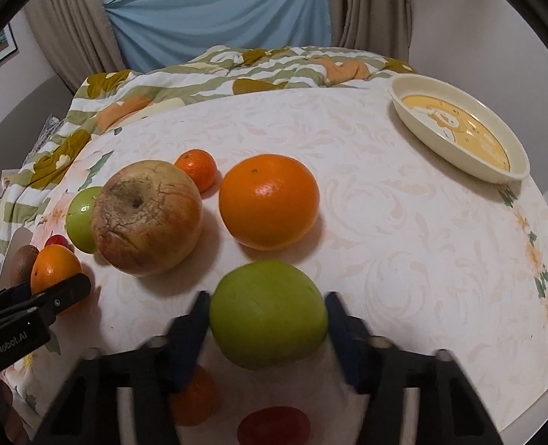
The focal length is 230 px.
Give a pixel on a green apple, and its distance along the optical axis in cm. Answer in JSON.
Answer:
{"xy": [268, 313], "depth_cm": 8.2}

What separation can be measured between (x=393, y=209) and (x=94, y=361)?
19.0 centimetres

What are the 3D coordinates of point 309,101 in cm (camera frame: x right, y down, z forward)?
(4.2, -14.4, 24.7)

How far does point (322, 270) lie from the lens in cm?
13.4

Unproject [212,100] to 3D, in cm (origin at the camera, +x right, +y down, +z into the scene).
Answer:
(-8.2, -16.8, 27.9)

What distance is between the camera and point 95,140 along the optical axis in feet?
0.94

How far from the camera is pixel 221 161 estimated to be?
199 mm

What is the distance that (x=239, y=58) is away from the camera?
859 mm

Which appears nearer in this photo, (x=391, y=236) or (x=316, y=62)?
(x=391, y=236)

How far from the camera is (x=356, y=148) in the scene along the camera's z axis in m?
0.19

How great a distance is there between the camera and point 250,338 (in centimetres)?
8.0

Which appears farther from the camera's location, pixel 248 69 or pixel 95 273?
pixel 248 69

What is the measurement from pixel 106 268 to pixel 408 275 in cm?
22.2

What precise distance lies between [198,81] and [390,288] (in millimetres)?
885

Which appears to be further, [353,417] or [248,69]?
[248,69]

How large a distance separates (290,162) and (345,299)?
0.08m

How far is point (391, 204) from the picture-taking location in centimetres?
15.6

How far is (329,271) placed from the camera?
0.437 feet
